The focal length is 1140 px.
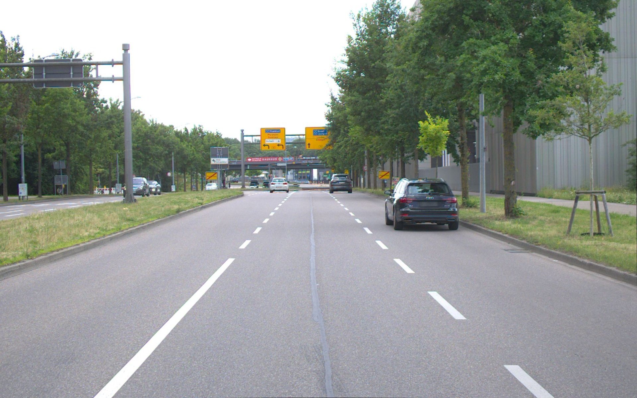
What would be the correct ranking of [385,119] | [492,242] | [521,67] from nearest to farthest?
[492,242] < [521,67] < [385,119]

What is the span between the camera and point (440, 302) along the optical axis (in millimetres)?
13688

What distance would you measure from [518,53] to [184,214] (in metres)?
12.3

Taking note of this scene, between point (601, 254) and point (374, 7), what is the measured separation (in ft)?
188

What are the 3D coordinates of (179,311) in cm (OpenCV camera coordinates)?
(-151, 128, 1257)

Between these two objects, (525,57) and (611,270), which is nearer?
(611,270)

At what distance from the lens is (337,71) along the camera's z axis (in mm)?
73191

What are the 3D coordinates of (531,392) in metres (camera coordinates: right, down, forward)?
(1.52, 1.38, 7.99)

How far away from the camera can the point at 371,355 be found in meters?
9.61

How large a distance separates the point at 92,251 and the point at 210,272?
5.08m

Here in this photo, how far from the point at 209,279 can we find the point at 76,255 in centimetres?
516

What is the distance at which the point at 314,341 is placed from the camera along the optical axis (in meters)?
10.4

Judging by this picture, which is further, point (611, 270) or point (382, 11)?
point (382, 11)

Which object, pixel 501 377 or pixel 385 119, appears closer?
pixel 501 377

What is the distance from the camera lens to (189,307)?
12999 millimetres

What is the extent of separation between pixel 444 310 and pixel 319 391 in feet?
17.0

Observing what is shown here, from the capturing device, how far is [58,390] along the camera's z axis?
8.00 metres

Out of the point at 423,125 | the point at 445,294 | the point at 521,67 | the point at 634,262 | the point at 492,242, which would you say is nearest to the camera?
the point at 445,294

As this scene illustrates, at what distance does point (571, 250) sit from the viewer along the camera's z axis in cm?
2114

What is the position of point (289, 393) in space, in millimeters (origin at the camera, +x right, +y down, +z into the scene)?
(-189, 1371, 7887)

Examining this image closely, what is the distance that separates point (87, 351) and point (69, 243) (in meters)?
11.8

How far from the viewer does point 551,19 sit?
3279 cm

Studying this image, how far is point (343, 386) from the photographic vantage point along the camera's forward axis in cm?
825
